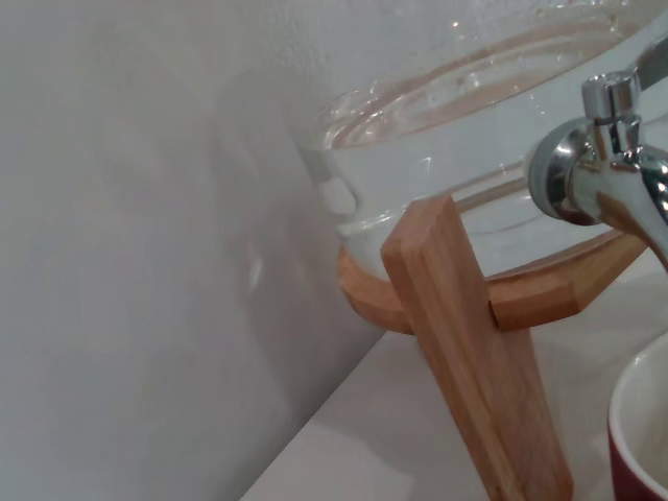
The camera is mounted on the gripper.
Give a pixel on the chrome faucet, and its distance along the optical axis in millimetres.
Answer: [605, 172], 175 millimeters
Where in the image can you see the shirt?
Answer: I don't see the shirt anywhere in the frame.
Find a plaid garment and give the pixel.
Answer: I can't see the plaid garment here.
